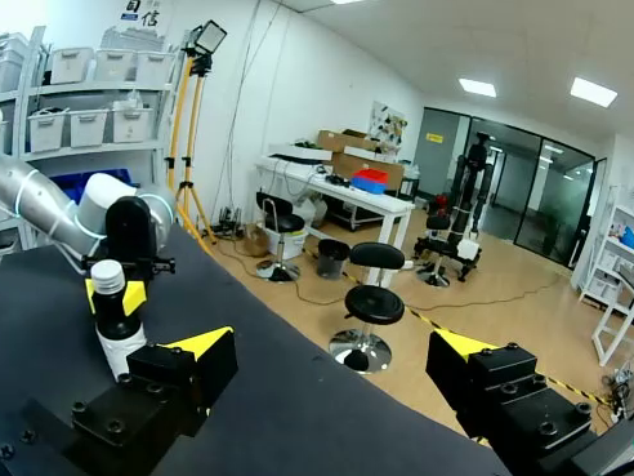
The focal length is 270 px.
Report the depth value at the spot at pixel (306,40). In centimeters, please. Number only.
257.1

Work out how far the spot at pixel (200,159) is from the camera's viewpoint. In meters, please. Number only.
2.352

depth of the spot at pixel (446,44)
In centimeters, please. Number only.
237.2

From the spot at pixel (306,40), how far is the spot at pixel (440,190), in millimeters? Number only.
3994

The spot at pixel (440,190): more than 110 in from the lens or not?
yes

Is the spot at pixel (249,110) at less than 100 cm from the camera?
no

